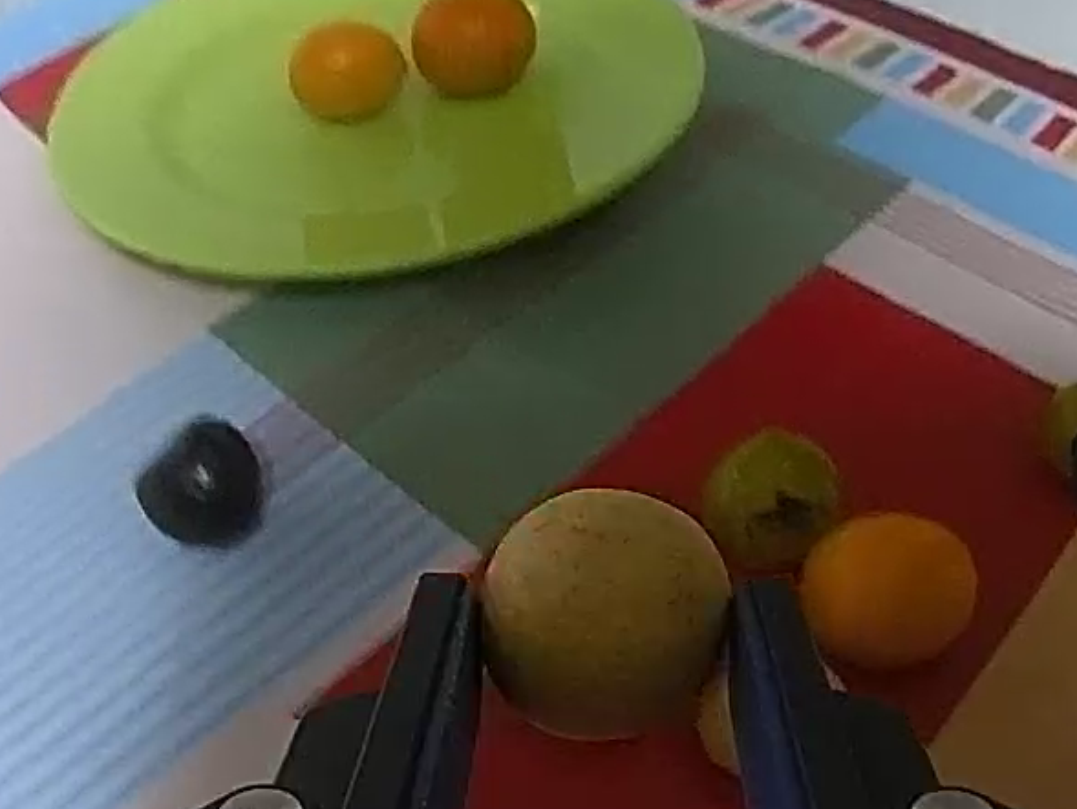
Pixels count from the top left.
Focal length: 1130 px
1. If a torch held at the camera lights two identical objects, which ends up lit more strongly, the smaller orange fruit at (x=469, y=33) or the dark fruit at (x=205, y=487)?
The dark fruit
2. Quick one: tapping the smaller orange fruit at (x=469, y=33) to move it farther from the dark fruit at (x=205, y=487). left or right side, as seen in the image?
Left
3. If a divider is placed between the smaller orange fruit at (x=469, y=33) and the dark fruit at (x=205, y=487), on which side of it in the image does the dark fruit at (x=205, y=487) end up, right or left?
Left
4. If I push the green plate at (x=183, y=149) from its left side, will it move away from the centre or toward the centre of the photo?
Toward the centre
5. Is the green plate at (x=183, y=149) closer to the image's left edge than to its right edge?
Yes
